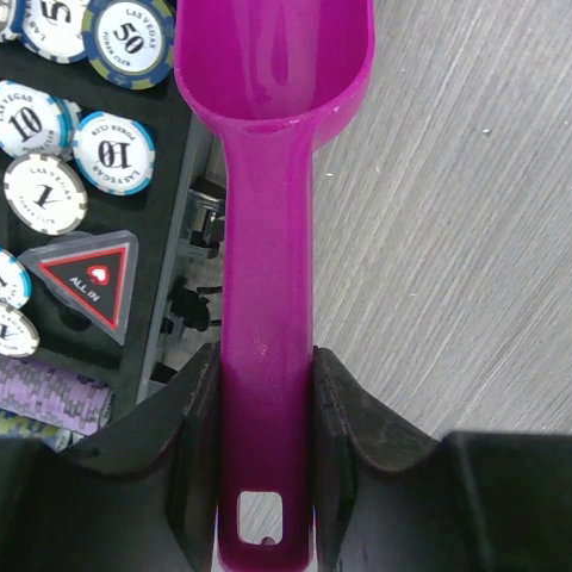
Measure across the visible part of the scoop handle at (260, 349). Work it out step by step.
Actual span ≈ 2.2 cm
Edge pixels: (220, 349), (312, 350)
Apparent span = √((312 - 220)² + (350 - 349)²) = 92 px
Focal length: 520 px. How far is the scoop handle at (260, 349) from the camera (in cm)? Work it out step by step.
Depth = focal length · actual span / apparent span = 520 · 2.2 / 92 = 12.4 cm
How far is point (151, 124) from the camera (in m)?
0.221
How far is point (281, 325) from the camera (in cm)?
12.2
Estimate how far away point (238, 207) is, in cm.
12.9
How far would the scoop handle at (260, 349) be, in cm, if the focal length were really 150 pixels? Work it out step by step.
Depth = focal length · actual span / apparent span = 150 · 2.2 / 92 = 3.6 cm
